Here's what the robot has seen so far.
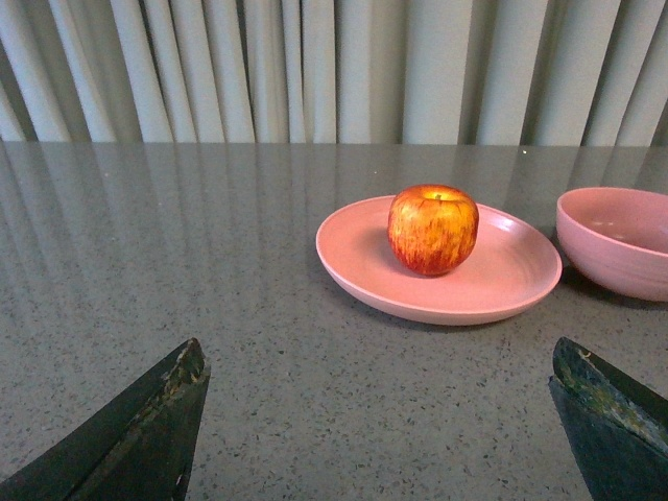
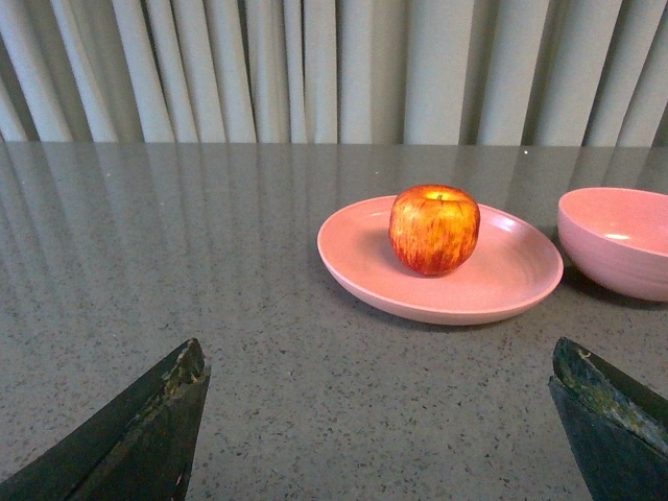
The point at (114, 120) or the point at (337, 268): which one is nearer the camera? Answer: the point at (337, 268)
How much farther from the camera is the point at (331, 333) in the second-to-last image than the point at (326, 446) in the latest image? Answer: 8 cm
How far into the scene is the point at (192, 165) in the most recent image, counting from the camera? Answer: 60 cm
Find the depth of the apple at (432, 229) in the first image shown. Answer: 30 cm
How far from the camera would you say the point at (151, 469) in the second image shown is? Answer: 8 cm
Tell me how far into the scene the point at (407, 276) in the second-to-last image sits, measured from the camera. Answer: 34 cm
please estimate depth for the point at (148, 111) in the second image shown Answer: 69 cm
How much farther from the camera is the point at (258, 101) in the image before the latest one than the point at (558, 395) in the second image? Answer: 58 cm
